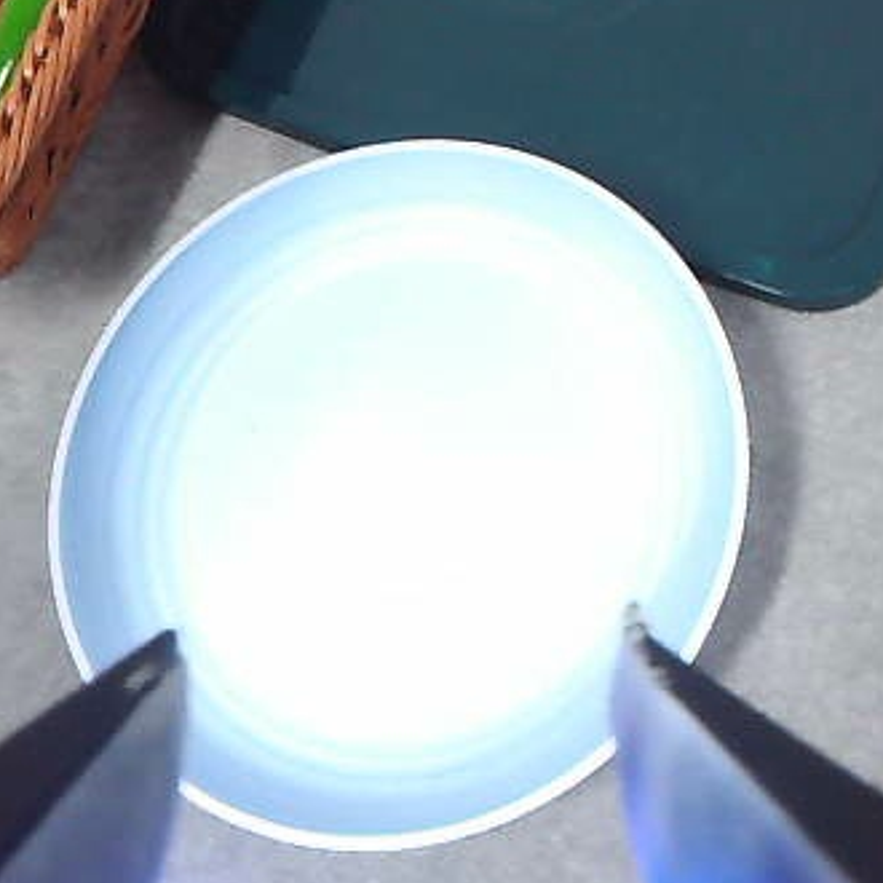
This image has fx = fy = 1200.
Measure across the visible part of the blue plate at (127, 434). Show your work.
Real size ≈ 18.5 cm
Edges: (203, 718), (636, 211)
Size in the image = √((636 - 203)² + (718 - 211)²) = 667 px
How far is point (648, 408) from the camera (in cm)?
33.3
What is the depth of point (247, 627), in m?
0.351
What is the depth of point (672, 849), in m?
0.112
